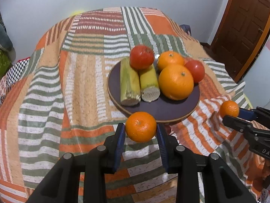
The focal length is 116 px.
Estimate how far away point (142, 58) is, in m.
0.192
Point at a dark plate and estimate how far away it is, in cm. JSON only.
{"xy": [160, 108], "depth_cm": 20.3}
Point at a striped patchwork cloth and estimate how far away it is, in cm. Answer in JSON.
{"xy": [46, 96], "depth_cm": 19.3}
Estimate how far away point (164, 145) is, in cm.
8.3
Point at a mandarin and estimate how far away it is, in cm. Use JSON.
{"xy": [140, 127], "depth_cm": 11.2}
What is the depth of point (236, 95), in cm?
26.3
